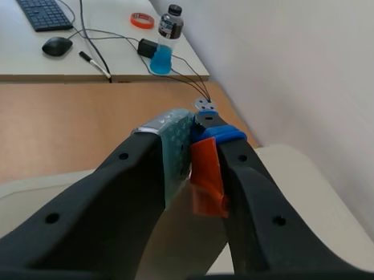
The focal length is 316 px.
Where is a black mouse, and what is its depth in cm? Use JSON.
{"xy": [56, 46], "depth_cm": 89.9}
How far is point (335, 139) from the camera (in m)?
0.714
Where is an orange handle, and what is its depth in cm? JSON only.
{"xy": [206, 179], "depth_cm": 10.6}
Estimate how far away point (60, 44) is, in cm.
91.1
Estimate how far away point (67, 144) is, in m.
0.722
